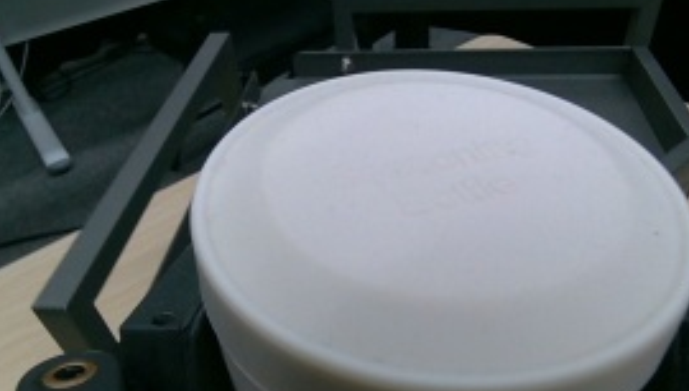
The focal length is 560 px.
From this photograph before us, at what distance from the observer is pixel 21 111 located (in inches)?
81.76

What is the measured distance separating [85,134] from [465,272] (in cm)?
224.0

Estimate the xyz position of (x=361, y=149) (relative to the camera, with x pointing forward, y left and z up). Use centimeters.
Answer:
(7.6, -0.2, 0.6)

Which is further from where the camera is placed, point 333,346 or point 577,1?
point 577,1

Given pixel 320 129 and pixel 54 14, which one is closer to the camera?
pixel 320 129

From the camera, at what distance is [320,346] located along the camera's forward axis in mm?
53

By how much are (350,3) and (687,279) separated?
1.071ft

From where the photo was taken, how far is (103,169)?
1873 millimetres

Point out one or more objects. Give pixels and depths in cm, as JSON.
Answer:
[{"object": "white-lidded round plastic jar", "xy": [447, 279], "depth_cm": 6.0}]

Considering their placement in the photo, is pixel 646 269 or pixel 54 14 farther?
pixel 54 14

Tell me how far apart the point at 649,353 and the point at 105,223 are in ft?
0.608

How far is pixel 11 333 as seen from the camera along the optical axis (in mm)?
379

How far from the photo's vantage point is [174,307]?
7.6cm

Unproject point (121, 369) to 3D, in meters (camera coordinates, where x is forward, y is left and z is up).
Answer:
(0.071, 0.029, -0.022)

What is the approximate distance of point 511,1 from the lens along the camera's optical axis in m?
0.346

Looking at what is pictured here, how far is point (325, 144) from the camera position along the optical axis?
0.077m

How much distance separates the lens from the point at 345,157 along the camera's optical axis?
0.246 feet

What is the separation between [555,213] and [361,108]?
32 mm
